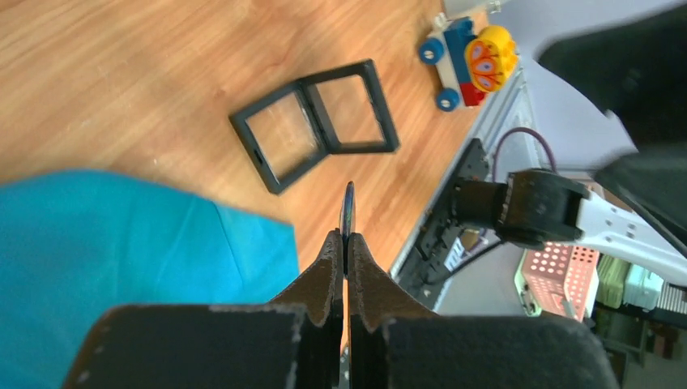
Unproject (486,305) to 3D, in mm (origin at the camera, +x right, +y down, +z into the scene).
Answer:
(239, 189, 611)

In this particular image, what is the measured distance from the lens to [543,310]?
2.643 ft

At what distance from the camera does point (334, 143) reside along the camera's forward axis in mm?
306

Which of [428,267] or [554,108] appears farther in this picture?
[554,108]

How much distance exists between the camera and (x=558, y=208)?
0.379m

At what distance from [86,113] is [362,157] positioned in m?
0.226

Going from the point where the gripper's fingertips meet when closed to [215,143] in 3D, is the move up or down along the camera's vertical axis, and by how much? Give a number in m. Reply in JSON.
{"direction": "up", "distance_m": 0.056}

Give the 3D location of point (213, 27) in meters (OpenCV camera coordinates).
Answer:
(-0.093, -0.116, 0.237)

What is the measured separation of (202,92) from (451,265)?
0.386m

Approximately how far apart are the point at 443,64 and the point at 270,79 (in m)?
0.228

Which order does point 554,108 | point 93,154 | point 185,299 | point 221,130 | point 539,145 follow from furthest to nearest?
point 539,145, point 554,108, point 221,130, point 185,299, point 93,154

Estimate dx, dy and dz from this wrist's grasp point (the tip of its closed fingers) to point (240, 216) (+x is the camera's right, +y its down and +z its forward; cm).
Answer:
(-7.8, -0.4, 10.3)

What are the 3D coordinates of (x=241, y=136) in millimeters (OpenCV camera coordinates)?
(-79, -45, 254)

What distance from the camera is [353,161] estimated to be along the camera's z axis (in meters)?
0.344

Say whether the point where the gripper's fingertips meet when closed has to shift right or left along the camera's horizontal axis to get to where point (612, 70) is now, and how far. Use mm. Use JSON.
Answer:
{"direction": "right", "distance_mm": 138}

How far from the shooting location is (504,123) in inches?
23.13

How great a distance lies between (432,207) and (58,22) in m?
0.392

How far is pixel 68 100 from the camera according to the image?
18.6cm

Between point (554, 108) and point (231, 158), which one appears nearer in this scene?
point (231, 158)

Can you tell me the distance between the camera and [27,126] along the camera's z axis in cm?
17.6

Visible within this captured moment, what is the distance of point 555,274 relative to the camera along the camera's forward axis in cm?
66.1

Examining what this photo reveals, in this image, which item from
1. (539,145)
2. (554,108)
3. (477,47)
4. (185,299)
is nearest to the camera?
(185,299)

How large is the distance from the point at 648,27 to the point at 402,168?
257mm

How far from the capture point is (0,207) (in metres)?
0.157

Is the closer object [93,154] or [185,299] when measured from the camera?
[93,154]

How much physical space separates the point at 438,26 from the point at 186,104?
29.3 centimetres

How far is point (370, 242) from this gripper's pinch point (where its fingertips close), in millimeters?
229
